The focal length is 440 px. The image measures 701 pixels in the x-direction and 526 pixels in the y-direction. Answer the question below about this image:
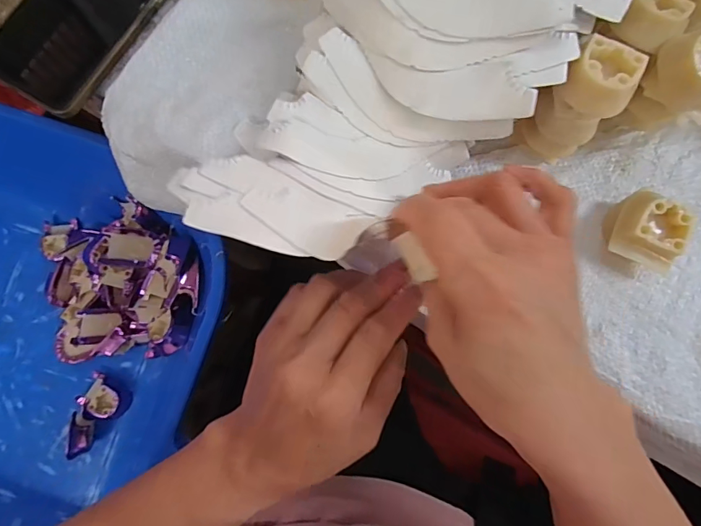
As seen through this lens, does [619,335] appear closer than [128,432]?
Yes

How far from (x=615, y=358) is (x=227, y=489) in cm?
23.8

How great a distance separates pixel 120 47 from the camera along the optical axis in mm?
288

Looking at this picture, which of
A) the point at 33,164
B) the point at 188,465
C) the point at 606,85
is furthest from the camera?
the point at 33,164

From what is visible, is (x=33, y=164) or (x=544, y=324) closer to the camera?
(x=544, y=324)

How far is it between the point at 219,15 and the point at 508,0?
197 mm

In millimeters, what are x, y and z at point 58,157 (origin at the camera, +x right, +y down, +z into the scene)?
(-347, -128, 521)

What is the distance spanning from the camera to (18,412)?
1.770 ft

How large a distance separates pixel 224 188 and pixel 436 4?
149 millimetres

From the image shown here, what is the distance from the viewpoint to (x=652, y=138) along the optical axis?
284 mm

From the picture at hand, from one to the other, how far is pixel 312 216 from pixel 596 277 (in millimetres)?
187

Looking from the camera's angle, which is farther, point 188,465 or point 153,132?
point 153,132

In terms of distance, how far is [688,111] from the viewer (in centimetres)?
24.1

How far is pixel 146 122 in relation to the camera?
29.1 centimetres

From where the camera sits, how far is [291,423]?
0.714ft

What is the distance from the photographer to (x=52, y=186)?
1.746ft

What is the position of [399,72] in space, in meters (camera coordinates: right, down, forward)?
(0.028, -0.109, 0.237)

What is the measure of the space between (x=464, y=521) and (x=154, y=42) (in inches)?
16.66

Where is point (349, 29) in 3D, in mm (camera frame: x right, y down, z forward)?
(-1, -138, 245)

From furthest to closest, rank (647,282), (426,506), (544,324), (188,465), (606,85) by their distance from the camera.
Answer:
(426,506) → (647,282) → (188,465) → (606,85) → (544,324)

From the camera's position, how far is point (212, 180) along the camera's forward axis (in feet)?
0.75

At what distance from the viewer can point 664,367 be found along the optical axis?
10.71 inches
